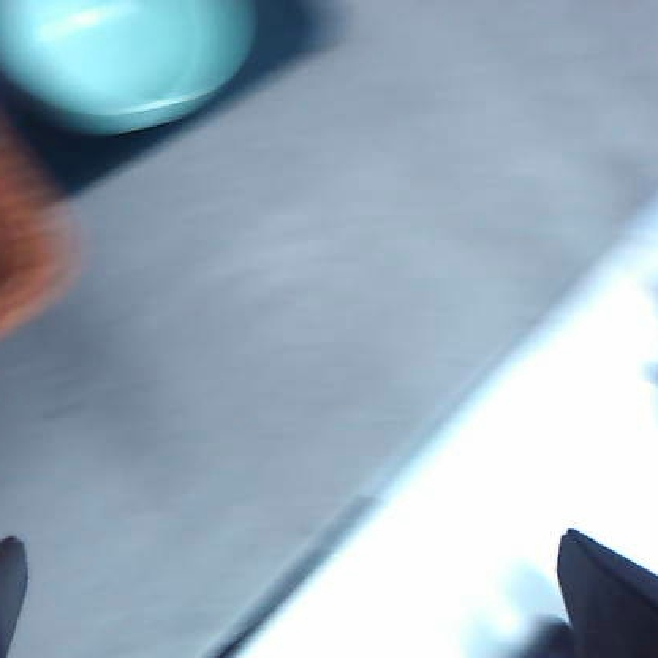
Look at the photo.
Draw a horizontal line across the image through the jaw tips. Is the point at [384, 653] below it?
yes
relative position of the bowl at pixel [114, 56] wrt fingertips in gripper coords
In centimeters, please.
11.4 left / 10.4 up / 38.9 forward
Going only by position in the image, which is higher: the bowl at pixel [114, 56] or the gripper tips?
the bowl at pixel [114, 56]
